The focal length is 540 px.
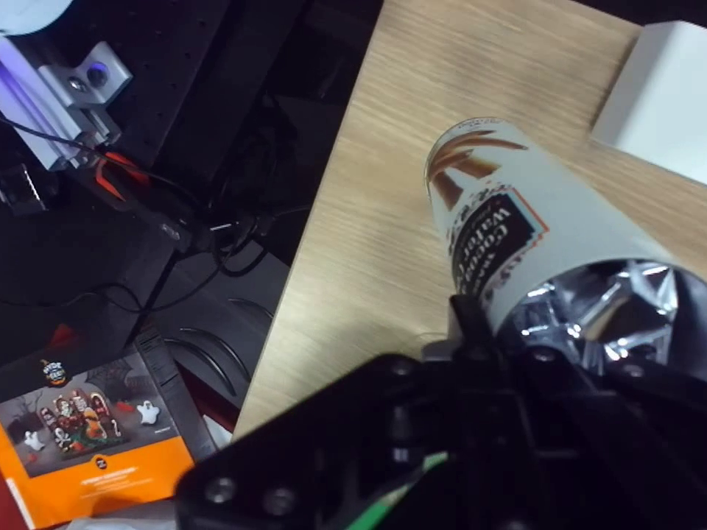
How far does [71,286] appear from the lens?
0.510m

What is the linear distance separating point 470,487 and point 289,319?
415mm

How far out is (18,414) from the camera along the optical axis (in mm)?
839

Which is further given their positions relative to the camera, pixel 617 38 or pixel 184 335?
pixel 184 335

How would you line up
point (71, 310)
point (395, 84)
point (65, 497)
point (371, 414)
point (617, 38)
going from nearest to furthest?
point (371, 414) → point (617, 38) → point (395, 84) → point (71, 310) → point (65, 497)

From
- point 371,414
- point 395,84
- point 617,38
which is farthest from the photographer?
point 395,84

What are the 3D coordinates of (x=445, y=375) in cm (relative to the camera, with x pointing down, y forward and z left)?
(2.6, 12.5, -2.1)

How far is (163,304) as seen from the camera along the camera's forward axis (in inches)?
21.95

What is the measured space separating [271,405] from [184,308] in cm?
46.8

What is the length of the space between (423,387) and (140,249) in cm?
41.2

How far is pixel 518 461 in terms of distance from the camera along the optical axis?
8.3 centimetres

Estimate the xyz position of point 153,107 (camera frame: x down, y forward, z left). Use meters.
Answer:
(-0.122, 0.430, 0.154)

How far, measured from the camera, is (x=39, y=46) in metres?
0.426

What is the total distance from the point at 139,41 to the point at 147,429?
1.750 feet

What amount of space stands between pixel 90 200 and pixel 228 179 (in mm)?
119

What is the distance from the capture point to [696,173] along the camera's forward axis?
12.18 inches

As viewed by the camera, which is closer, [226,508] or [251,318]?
[226,508]

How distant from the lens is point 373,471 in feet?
0.390

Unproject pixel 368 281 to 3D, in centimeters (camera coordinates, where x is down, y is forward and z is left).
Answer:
(1.4, 45.3, -1.3)

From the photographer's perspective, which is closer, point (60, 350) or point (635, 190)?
point (635, 190)

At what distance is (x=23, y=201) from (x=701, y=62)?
1.710ft

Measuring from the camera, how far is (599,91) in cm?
36.7

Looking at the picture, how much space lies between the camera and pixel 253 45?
1.324ft
